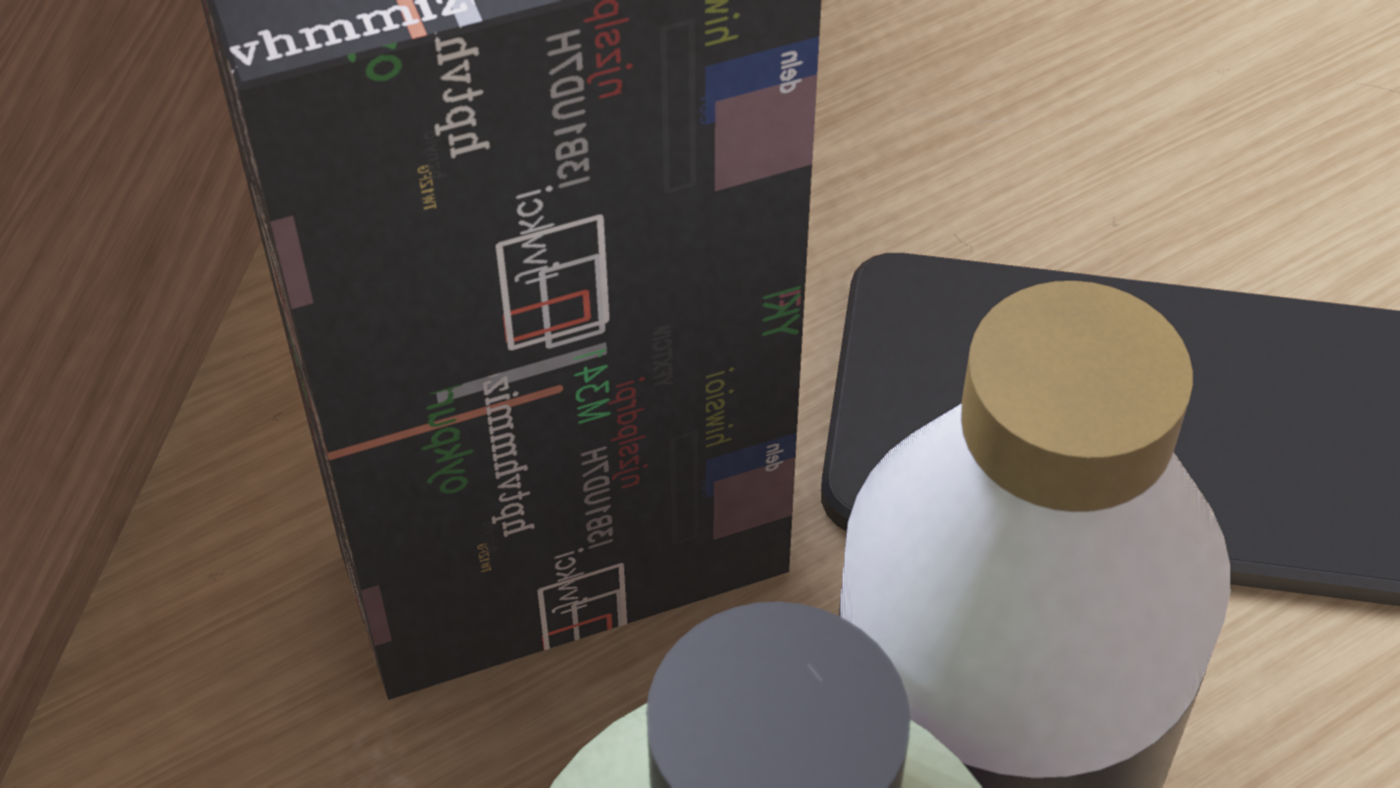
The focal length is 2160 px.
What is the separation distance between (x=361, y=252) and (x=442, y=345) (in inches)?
1.17

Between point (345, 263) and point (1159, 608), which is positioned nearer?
point (1159, 608)

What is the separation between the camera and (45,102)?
51.8cm

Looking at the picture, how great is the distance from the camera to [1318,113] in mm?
537

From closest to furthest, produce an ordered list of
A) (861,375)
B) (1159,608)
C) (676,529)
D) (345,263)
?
(1159,608), (345,263), (676,529), (861,375)

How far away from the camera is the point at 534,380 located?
37.3cm

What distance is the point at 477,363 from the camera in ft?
1.195

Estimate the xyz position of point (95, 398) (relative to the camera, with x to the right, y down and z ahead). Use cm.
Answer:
(-13.0, 0.1, 46.5)

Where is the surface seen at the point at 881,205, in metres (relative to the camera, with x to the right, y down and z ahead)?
(0.044, -0.045, 0.519)

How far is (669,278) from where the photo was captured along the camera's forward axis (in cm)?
36.5

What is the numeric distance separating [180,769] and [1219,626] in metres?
0.215

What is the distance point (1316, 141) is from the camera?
53.1 centimetres

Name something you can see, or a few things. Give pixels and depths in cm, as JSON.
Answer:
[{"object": "bottle", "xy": [1048, 550], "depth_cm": 30.0}]

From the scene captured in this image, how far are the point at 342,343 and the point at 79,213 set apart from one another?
175 mm

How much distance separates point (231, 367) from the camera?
19.31 inches

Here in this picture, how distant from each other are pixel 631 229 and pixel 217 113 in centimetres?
19.9

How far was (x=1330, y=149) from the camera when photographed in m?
0.530

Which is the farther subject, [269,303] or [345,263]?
[269,303]
